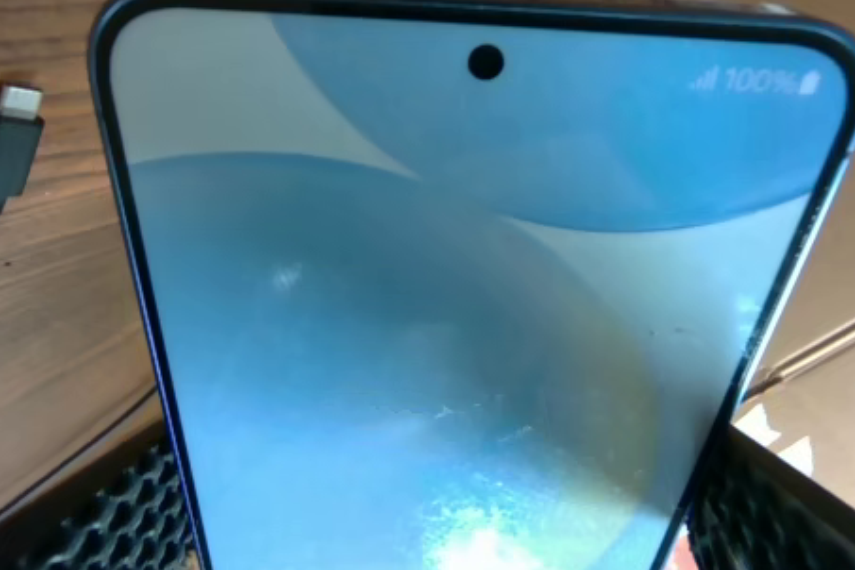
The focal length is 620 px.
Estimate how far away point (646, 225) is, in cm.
6.5
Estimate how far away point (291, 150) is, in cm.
6.2
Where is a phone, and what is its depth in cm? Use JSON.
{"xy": [474, 191], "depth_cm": 6.4}
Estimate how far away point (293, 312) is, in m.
0.071
